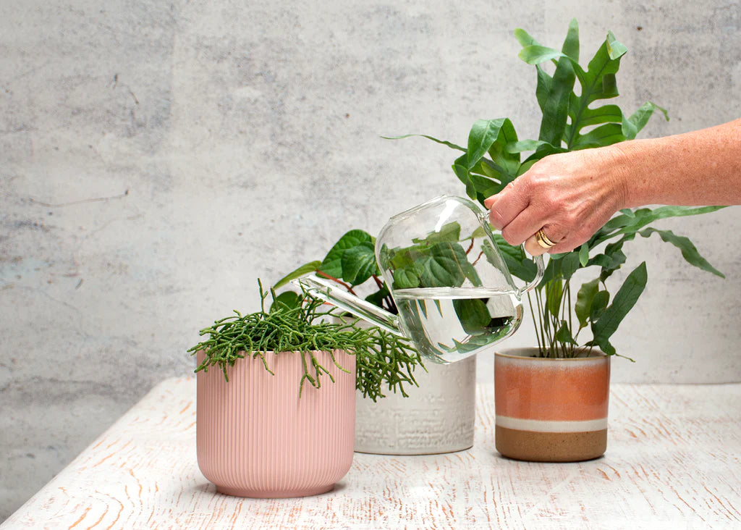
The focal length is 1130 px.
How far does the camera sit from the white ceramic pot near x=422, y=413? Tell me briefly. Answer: Maybe 108.0 centimetres.
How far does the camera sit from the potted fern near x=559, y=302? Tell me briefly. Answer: Maybe 110.6 centimetres.
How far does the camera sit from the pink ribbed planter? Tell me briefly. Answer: Maybe 89.5 centimetres.
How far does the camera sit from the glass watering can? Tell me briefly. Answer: Maybe 88.2 centimetres.
